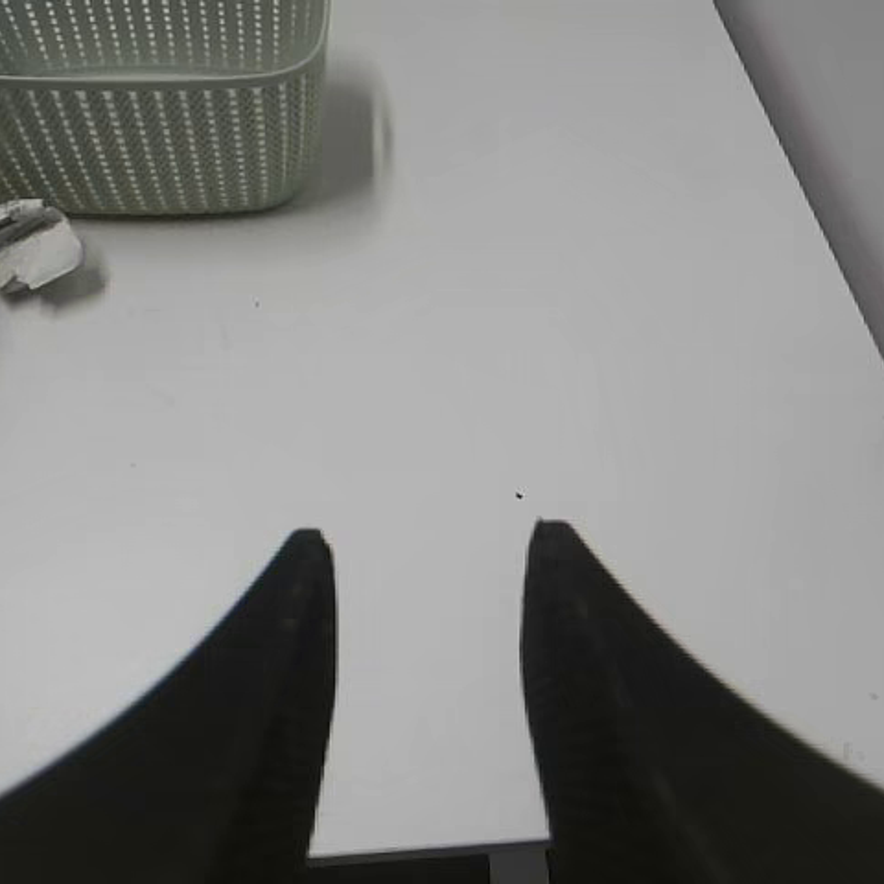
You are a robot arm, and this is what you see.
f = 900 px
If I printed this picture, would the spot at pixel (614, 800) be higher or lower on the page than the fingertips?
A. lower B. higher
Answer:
A.
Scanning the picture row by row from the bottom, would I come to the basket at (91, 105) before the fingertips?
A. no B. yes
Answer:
A.
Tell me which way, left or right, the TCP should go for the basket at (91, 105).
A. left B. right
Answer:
A.
